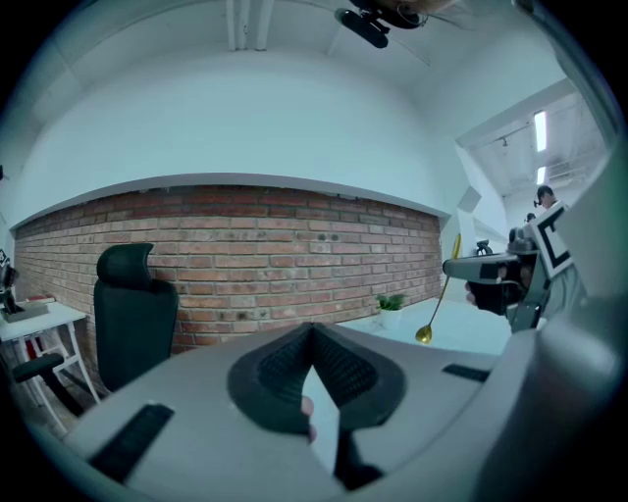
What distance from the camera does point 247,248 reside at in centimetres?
61.5

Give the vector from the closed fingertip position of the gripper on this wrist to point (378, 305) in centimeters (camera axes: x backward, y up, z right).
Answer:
(-68.3, -26.9, 36.5)

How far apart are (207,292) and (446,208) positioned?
1660 mm

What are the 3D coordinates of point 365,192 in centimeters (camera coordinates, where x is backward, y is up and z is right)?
(-70.3, 29.4, 26.2)

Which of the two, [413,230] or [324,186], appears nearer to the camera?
[324,186]

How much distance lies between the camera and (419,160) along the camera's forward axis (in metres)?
0.86

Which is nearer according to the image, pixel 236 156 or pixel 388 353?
pixel 388 353

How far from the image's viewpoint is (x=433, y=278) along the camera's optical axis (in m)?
0.99

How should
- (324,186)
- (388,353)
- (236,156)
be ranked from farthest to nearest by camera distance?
(324,186), (236,156), (388,353)

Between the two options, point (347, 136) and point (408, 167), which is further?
point (408, 167)

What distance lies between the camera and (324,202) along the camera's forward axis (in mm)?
748

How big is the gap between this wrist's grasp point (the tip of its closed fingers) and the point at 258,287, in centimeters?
57.2

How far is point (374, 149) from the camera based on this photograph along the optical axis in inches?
28.00

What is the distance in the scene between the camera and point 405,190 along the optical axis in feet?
2.50

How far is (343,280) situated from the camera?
0.74 metres

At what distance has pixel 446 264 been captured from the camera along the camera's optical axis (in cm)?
16.8

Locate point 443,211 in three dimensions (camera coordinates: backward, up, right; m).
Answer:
(-0.901, 0.298, 0.983)

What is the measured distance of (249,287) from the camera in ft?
1.97

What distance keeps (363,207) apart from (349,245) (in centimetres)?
25.3

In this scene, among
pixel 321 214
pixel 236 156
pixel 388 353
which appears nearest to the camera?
pixel 388 353

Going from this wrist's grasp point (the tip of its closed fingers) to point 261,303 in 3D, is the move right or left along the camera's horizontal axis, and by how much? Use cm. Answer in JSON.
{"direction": "left", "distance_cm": 23.8}

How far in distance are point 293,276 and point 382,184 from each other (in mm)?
646

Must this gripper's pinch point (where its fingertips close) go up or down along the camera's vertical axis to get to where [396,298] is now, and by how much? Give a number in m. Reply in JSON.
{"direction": "down", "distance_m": 0.169}

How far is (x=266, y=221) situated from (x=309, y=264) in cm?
28.3

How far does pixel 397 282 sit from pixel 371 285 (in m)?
0.22

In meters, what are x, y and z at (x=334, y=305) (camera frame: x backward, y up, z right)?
(-0.712, -0.277, 0.101)

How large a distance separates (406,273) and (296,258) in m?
0.74
